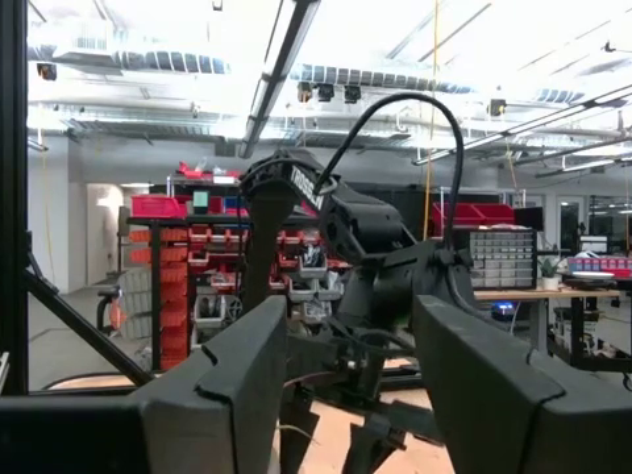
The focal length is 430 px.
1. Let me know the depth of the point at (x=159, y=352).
9.9 feet
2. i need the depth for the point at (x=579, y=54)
13.9 feet
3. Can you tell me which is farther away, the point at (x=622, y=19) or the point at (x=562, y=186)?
The point at (x=562, y=186)
